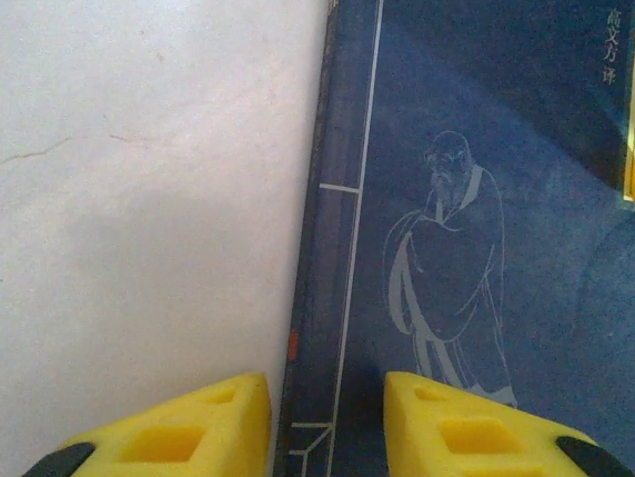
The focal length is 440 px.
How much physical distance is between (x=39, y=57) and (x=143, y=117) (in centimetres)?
2.0

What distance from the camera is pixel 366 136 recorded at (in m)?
0.09

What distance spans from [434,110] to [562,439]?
0.223 feet

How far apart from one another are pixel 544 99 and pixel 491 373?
0.07 meters

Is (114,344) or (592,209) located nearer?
(114,344)

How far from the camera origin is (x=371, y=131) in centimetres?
9.3

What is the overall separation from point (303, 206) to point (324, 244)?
10 millimetres

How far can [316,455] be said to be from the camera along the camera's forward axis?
0.292 ft

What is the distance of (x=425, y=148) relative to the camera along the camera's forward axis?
3.81 inches

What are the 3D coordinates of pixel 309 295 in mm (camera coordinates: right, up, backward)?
(-2, -11, -89)

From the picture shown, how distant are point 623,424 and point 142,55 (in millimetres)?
147

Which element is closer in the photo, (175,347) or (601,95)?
(175,347)

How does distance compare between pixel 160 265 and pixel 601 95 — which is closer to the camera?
pixel 160 265

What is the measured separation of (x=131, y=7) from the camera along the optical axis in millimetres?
83

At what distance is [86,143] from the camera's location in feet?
0.27

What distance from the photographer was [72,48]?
0.08 m

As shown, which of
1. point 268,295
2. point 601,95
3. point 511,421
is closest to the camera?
point 511,421

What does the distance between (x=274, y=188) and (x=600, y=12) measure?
0.10m

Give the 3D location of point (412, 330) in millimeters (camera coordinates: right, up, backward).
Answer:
(21, -20, -96)

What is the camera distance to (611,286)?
4.46 inches

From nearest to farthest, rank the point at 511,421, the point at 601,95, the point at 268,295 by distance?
the point at 511,421 → the point at 268,295 → the point at 601,95

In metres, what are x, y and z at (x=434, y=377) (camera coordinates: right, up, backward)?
(0.026, -0.031, -0.098)

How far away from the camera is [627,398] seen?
11.6 centimetres
